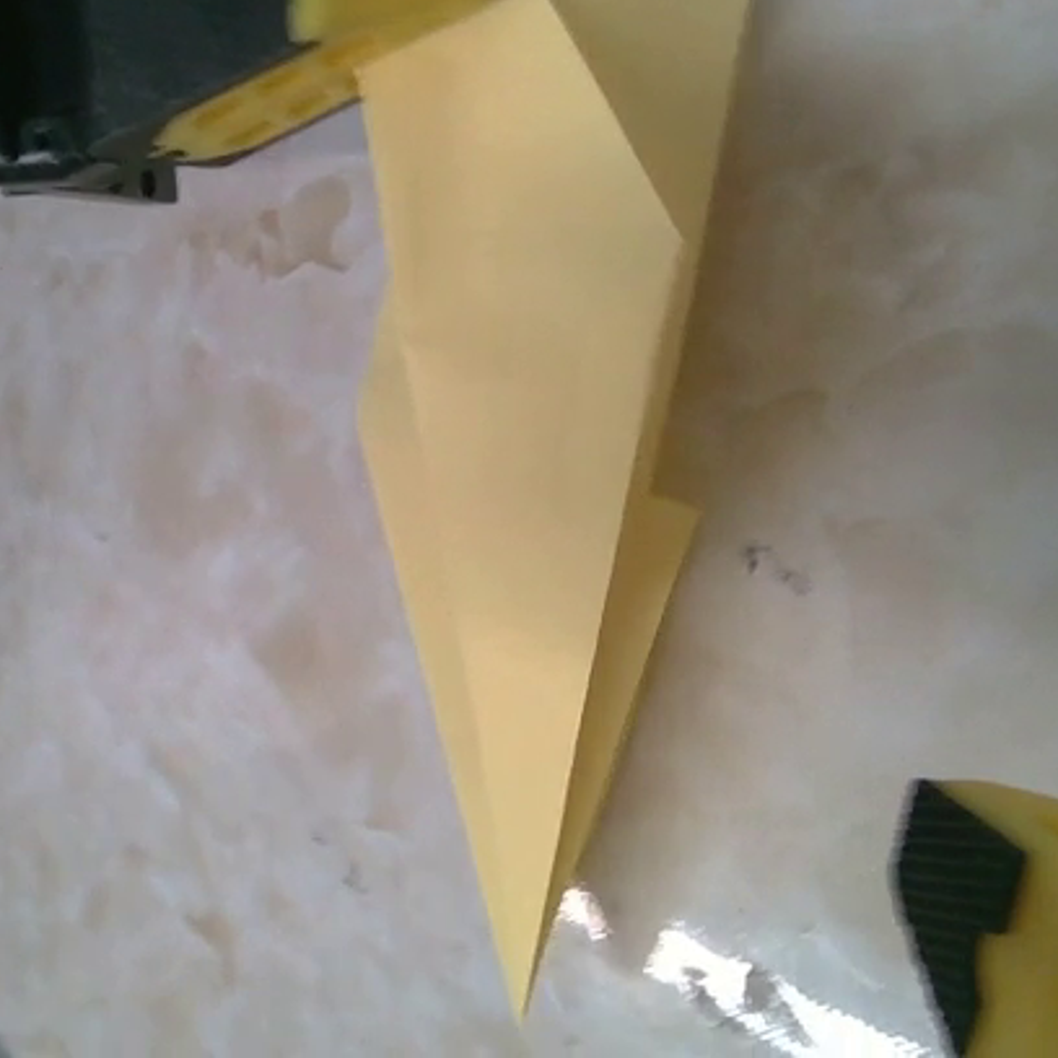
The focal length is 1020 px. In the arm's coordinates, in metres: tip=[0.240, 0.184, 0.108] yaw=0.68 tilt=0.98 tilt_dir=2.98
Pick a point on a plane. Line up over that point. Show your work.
Plane: at (540, 385)
Where the gripper would land: (873, 760)
Error right in the picture ~ -0.027 m
Error up in the picture ~ 0.058 m
Picture right, in the arm's axes = (cos(yaw), sin(yaw)) = (cos(0.68), sin(0.68)) = (0.778, 0.629)
Picture up, in the arm's axes = (-sin(yaw), cos(yaw)) = (-0.629, 0.778)
Move = error right * picture right + error up * picture up = -0.027 * (0.778, 0.629) + 0.058 * (-0.629, 0.778) = (-0.057, 0.028) m
Target = tip + move = (0.240, 0.184) + (-0.057, 0.028) = (0.183, 0.212) m
Length of the move = sqrt((-0.057)**2 + 0.028**2) = 0.064 m
Lined up already (within 0.02 m)? 0.064 >= 0.02, so no
